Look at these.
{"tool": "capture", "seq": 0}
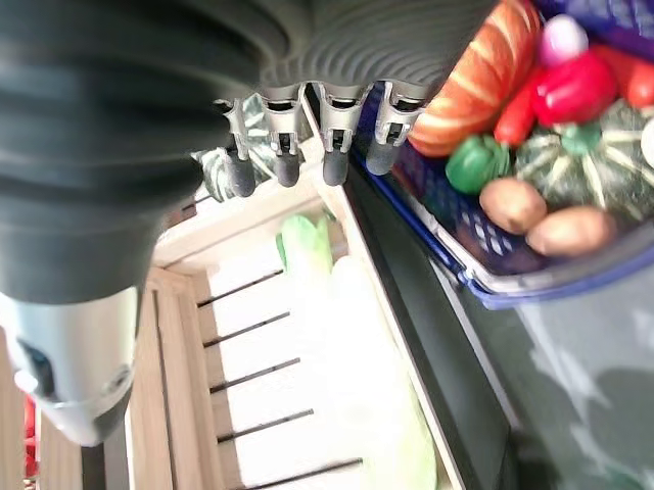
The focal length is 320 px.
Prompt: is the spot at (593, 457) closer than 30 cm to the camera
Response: No

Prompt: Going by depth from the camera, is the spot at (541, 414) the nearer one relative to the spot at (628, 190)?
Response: No

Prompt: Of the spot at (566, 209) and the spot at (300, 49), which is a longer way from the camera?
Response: spot at (566, 209)

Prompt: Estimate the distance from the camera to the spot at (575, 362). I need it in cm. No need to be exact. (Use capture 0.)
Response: 60

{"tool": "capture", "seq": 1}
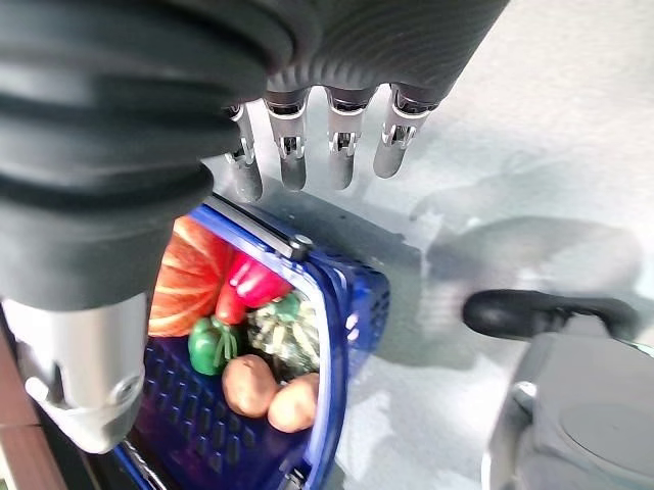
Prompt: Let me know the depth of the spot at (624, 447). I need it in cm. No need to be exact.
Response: 19

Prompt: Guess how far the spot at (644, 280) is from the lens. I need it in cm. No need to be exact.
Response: 45

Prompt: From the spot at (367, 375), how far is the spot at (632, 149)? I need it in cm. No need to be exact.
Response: 54

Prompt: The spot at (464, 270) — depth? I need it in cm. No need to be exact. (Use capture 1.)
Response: 54

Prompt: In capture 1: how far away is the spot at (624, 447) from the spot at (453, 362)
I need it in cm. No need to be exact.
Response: 38

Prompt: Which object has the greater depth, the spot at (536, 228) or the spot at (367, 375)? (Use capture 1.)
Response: spot at (367, 375)

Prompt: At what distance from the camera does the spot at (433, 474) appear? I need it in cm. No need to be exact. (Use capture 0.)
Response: 34

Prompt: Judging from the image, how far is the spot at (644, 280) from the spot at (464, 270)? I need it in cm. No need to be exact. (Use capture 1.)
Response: 23

